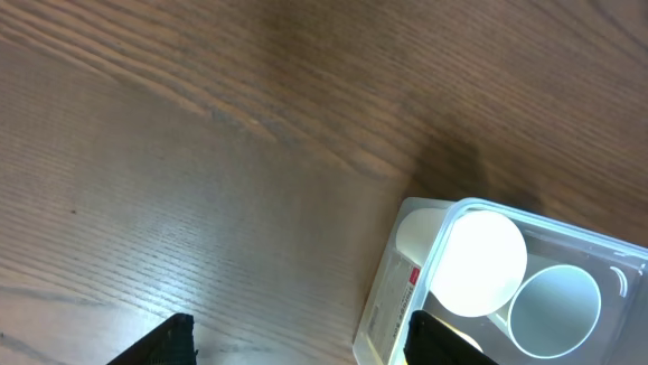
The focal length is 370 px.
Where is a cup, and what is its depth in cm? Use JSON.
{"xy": [547, 319], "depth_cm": 29.9}
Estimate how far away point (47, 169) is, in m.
0.291
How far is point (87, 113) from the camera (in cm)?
28.9
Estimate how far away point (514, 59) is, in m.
0.336
